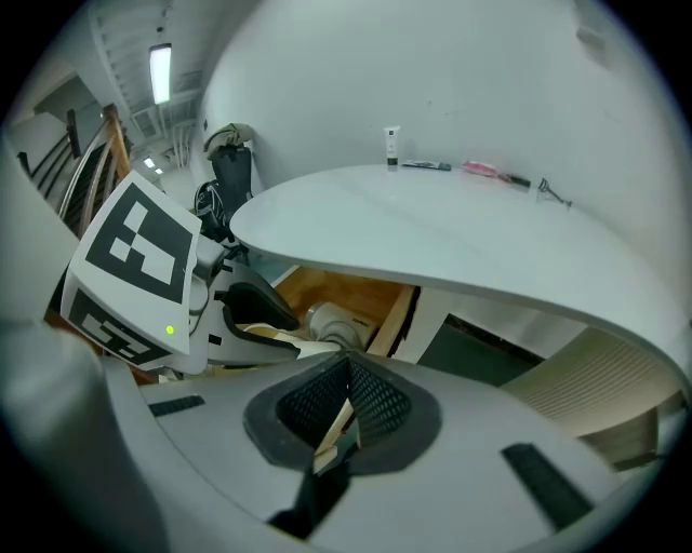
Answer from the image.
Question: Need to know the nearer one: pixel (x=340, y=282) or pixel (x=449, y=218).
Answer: pixel (x=449, y=218)

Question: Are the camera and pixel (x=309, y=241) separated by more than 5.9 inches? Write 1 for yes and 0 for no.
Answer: 0

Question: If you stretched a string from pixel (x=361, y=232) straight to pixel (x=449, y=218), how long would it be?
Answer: around 3.3 inches

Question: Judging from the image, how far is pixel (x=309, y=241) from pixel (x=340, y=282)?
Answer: around 10.1 inches

